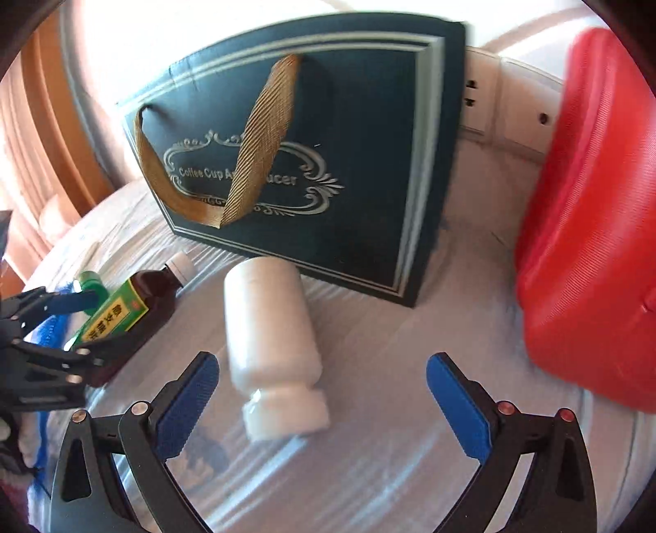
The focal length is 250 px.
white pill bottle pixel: (273, 340)
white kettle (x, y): not found
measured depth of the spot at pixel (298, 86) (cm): 8.5
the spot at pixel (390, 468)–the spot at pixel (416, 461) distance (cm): 1.4
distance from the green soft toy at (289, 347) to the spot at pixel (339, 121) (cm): not in frame
